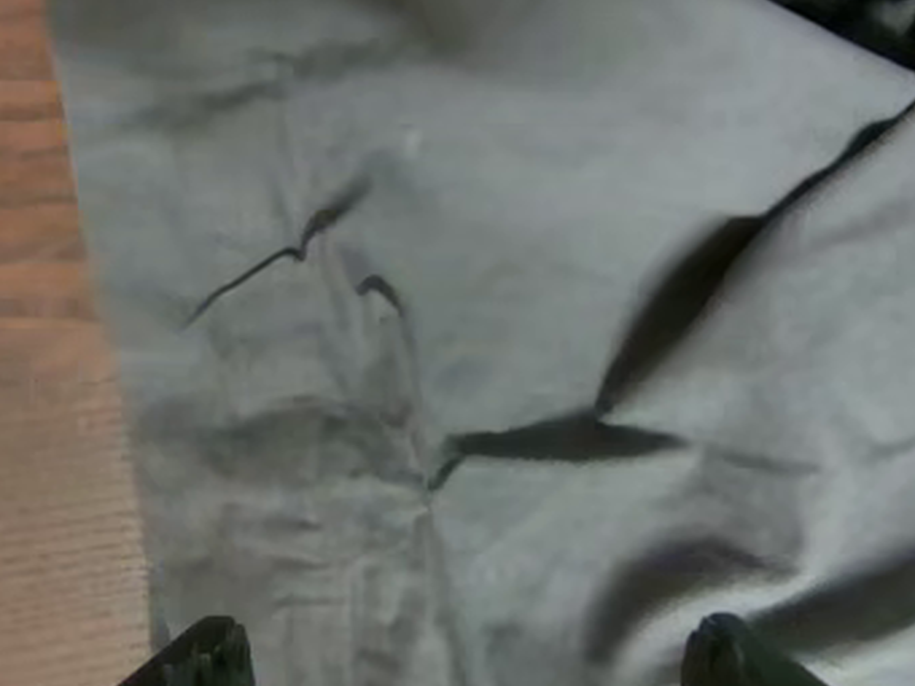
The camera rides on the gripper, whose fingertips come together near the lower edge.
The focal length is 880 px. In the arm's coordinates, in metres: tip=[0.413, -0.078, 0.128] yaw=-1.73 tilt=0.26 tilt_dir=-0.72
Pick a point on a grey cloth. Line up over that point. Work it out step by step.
Grey cloth: at (709, 213)
Going straight down, the gripper lands at: (394, 359)
Error right in the picture ≈ 0.081 m
Error up in the picture ≈ 0.038 m
Picture right, in the arm's axes = (cos(yaw), sin(yaw)) = (cos(-1.73), sin(-1.73)) = (-0.159, -0.987)
Picture up, in the arm's axes = (-sin(yaw), cos(yaw)) = (0.987, -0.159)
Move = error right × picture right + error up × picture up = 0.081 × (-0.159, -0.987) + 0.038 × (0.987, -0.159) = (0.025, -0.086) m
Target = tip + move = (0.413, -0.078) + (0.025, -0.086) = (0.438, -0.164) m
Distance to move = √(0.025² + (-0.086)²) = 0.090 m
Already lined up (within 0.02 m)? 0.090 ≥ 0.02, so no
